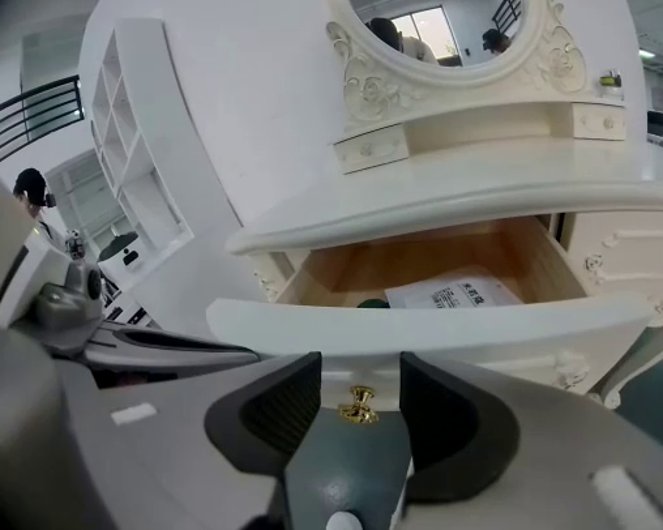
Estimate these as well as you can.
**Question:** What depth would a depth sensor at the camera report for the white printed packet at (456, 293) (inches)? A rough figure will do. Leave out the unit.
**Answer:** 9

**Question:** Looking at this photo, would you say the point at (470, 257) is nearer to the camera than the point at (413, 84)? Return a boolean.
**Answer:** true

**Question:** Estimate the distance that separates the white printed packet at (456, 293) and the point at (252, 338). In inches, please. A rough figure will do. Leave out the unit.
**Answer:** 9

**Question:** Tell me how far into the scene the point at (358, 256) sits, measured from the camera. In inches, please. A rough figure will do. Leave out the unit.
**Answer:** 15

